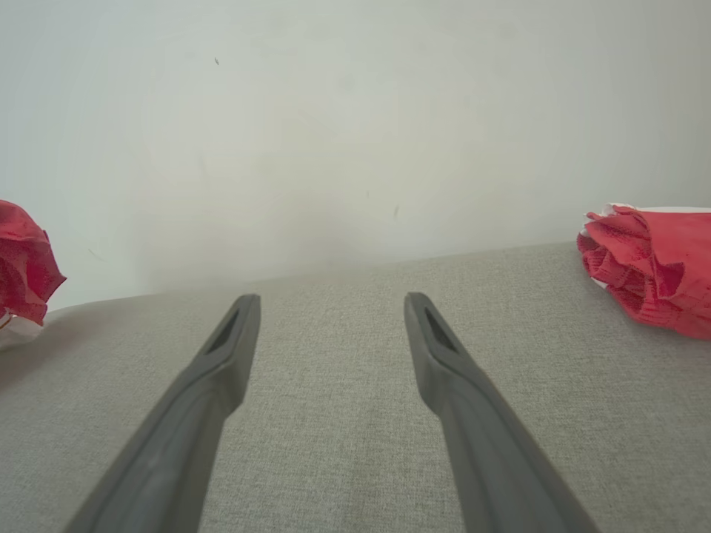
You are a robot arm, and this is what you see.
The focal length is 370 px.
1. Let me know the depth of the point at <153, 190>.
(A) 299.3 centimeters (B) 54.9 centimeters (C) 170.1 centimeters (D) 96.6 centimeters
B
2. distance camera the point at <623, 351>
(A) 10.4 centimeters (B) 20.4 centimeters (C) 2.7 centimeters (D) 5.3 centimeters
B
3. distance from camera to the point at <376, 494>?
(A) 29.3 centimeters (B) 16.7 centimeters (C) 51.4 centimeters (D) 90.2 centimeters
B
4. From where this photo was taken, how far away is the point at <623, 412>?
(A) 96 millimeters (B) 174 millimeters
B
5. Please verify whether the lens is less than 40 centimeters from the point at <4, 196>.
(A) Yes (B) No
B
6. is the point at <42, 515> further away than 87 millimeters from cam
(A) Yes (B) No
A
